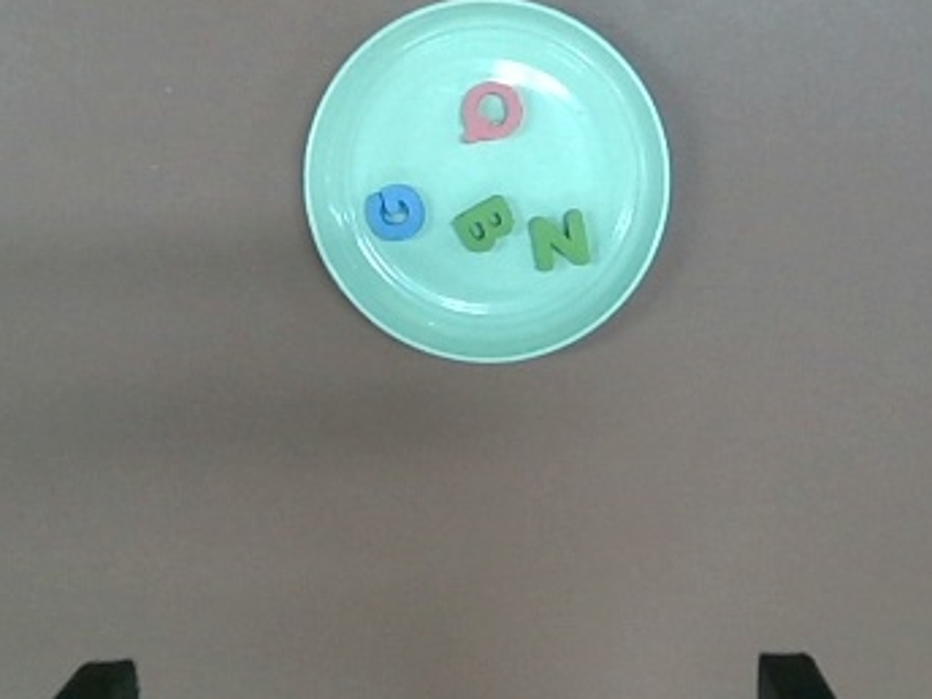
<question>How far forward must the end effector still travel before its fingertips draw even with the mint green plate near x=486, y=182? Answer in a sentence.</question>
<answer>The fingertips would draw even with the mint green plate near x=486, y=182 after a forward move of 17.2 in.</answer>
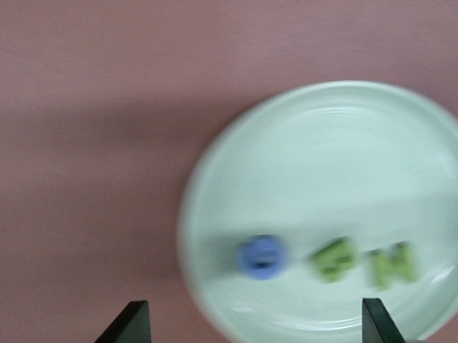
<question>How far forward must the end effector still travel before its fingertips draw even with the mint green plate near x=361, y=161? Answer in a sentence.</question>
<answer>The fingertips would draw even with the mint green plate near x=361, y=161 after a forward move of 3.2 in.</answer>
